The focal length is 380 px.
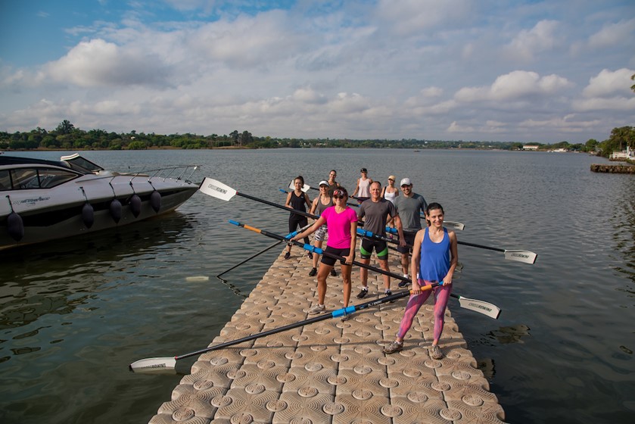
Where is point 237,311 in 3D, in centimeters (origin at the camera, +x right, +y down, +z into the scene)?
(-148, 184, 707)

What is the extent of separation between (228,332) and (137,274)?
5.76 metres

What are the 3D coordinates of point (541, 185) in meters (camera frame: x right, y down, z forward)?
(21.44, -2.50, 36.69)

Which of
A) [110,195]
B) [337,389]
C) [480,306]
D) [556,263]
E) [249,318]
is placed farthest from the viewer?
[110,195]

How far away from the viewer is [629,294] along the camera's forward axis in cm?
945

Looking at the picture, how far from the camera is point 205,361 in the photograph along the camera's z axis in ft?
17.5

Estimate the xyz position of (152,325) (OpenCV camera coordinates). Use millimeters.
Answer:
(-3261, 2236, 7578)

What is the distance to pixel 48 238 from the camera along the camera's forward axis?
538 inches

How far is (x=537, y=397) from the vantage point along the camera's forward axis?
542cm

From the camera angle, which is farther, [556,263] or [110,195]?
[110,195]

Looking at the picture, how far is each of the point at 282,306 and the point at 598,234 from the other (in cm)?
1517

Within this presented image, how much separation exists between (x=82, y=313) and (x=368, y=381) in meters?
6.71

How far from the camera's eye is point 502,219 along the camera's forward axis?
19219mm

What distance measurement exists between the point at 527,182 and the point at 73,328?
4242cm

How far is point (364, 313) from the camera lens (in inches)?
273

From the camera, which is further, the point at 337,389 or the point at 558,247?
the point at 558,247

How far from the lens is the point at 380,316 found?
22.4 ft

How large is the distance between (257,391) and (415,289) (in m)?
2.42

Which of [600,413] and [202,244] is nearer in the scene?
[600,413]

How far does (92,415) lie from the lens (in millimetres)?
5031

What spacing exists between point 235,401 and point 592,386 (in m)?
5.24

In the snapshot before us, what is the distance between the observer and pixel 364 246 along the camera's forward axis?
25.4ft

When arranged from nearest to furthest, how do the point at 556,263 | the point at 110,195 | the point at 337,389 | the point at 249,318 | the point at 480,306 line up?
1. the point at 337,389
2. the point at 480,306
3. the point at 249,318
4. the point at 556,263
5. the point at 110,195
